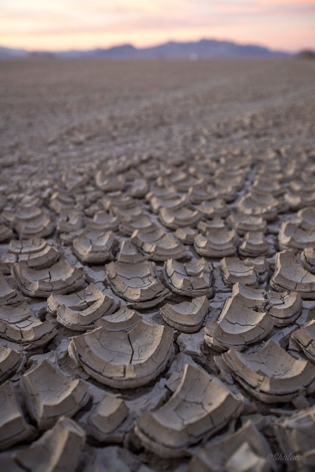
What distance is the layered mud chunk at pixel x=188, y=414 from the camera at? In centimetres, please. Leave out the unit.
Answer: 41.3
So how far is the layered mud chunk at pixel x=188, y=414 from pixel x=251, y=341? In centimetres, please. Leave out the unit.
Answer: 10.7
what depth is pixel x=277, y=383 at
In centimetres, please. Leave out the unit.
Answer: 43.5
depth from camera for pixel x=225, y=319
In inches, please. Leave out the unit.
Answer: 20.2
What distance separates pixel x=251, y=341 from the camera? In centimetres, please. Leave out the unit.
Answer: 48.8
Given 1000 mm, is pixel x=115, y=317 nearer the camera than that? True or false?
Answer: true
